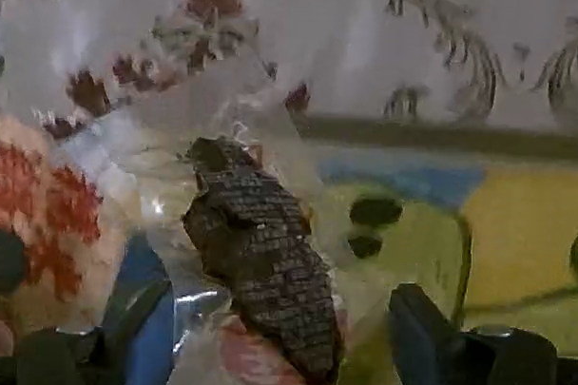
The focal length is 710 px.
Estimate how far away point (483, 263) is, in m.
0.279
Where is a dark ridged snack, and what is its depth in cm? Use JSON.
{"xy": [268, 263], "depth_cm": 15.0}
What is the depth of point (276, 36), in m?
0.444
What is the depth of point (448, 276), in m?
0.278
